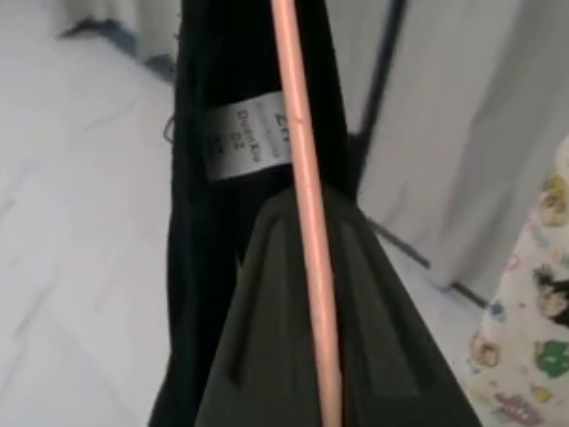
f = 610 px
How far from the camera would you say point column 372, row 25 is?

Roughly 1.43 m.

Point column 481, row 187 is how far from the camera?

Roughly 1.44 m.

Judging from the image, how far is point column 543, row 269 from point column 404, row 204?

Roughly 1.07 m.

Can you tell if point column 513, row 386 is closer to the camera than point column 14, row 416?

Yes.

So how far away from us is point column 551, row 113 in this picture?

Roughly 1.27 m.

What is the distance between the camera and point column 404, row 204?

Roughly 1.62 m.

